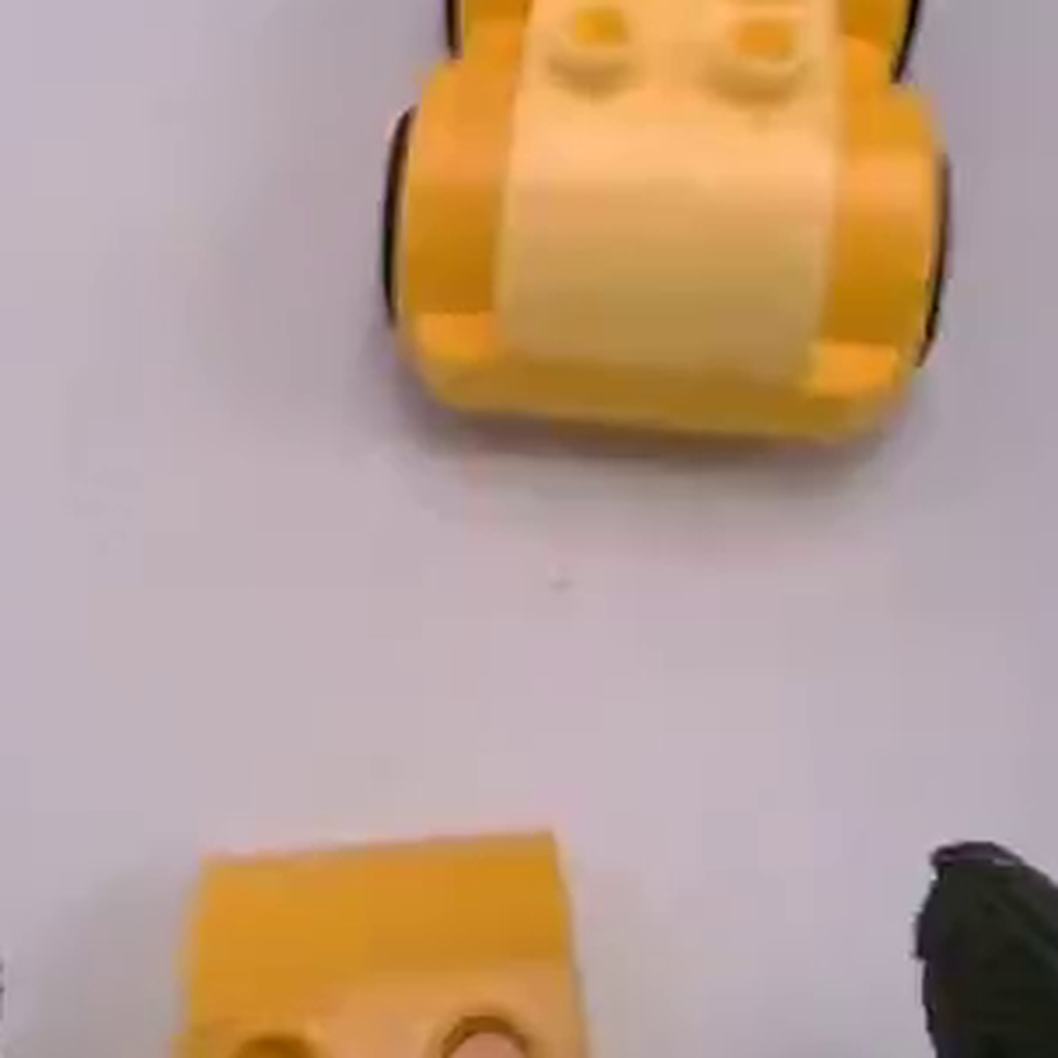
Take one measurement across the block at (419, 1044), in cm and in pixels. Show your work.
Real size ≈ 3.2 cm
Edge pixels: (176, 1044), (588, 1044)
Size in the image = 588 - 176 = 412 px
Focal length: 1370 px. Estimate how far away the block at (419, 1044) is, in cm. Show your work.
Distance = focal length * real size / size in the image = 1370 * 3.2 / 412 = 10.6 cm
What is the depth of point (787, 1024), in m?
0.126
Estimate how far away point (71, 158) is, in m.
0.193
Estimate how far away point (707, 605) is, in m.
0.150
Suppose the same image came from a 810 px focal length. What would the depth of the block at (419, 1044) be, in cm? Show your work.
Distance = focal length * real size / size in the image = 810 * 3.2 / 412 = 6.3 cm
